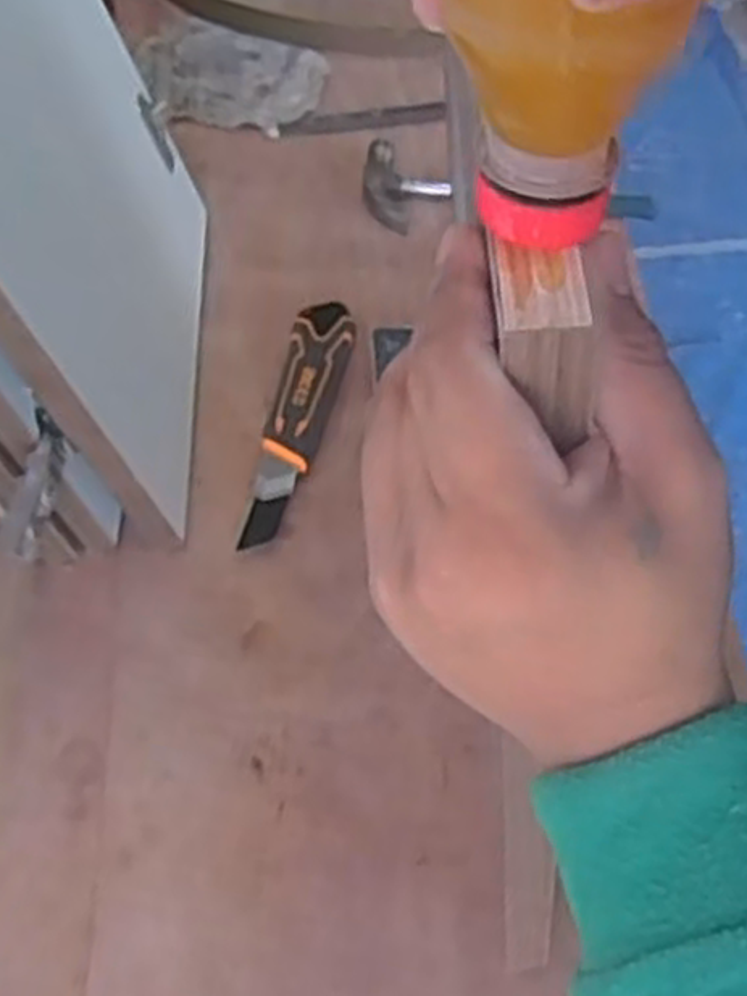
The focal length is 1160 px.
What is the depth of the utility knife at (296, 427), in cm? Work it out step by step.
Edges: (333, 300), (265, 545)
Real size across the line of sight ≈ 18.2 cm
Apparent size = √((333 - 265)² + (545 - 300)²) = 254 px
Distance = focal length × real size / apparent size = 1160 × 18.2 / 254 = 83.1 cm
